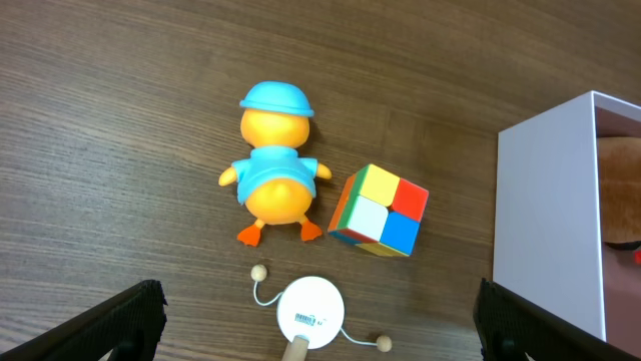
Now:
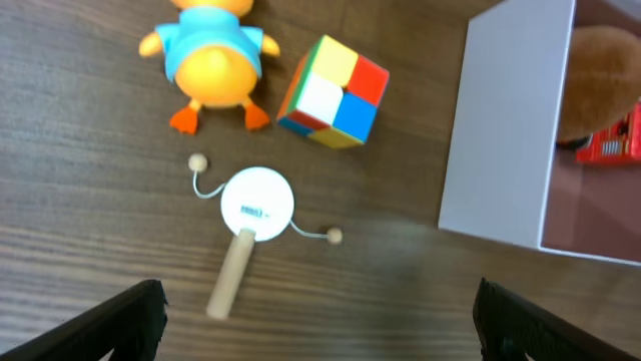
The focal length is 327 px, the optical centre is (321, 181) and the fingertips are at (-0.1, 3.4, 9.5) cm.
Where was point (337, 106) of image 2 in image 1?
[383, 224]
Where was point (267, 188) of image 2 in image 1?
[320, 296]
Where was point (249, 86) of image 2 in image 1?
[305, 207]
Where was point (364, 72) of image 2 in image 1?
[405, 192]
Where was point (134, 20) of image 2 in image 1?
[214, 154]
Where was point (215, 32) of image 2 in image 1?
[280, 167]
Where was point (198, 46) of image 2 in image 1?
[266, 179]
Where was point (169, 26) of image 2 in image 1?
[243, 162]
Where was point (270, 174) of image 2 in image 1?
[323, 283]
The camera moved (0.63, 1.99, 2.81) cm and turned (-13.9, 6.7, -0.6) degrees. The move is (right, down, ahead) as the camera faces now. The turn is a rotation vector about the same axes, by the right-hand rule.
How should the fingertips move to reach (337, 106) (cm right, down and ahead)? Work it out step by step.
Match in image 1: (383, 224)
Lens distortion: small
Without the rotation = (383, 224) rotated by (13.9, -6.7, 0.6) degrees = (344, 145)
Shift in y = 145 − 106 = 39 px
Pixels from centre = 145 − 181 = -36 px
Depth = (focal length × move down − pixels from centre × move ahead) / shift = (327 × 1.99 − (-36) × 2.81) / 39 = (650.73 − (-101.16)) / 39 = 751.89 / 39 = 19.3 cm
Right of the camera = (x − centre x) × depth / focal length = (337 − 321) × 19.3 / 327 = 0.9 cm
Down from the camera = (y − centre y) × depth / focal length = (106 − 181) × 19.3 / 327 = -4.4 cm
Offset = (right, down, depth) − fingertips = (0.9, -4.4, 19.3) − (-0.1, 3.4, 9.5) = (1.0, -7.8, 9.8) cm
Between the fingers? no
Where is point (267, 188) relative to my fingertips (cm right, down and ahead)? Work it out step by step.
Match in image 1: (320, 296)
Lens distortion: small
Without the rotation = (320, 296) rotated by (13.9, -6.7, 0.6) degrees = (282, 213)
Shift in y = 213 − 188 = 25 px
Pixels from centre = 213 − 181 = 32 px
Depth = (focal length × move down − pixels from centre × move ahead) / shift = (327 × 1.99 − 32 × 2.81) / 25 = (650.73 − 89.92) / 25 = 560.81 / 25 = 22.4 cm
Right of the camera = (x − centre x) × depth / focal length = (267 − 321) × 22.4 / 327 = -3.7 cm
Down from the camera = (y − centre y) × depth / focal length = (188 − 181) × 22.4 / 327 = 0.5 cm
Offset = (right, down, depth) − fingertips = (-3.7, 0.5, 22.4) − (-0.1, 3.4, 9.5) = (-3.6, -2.9, 12.9) cm
Between the fingers? no
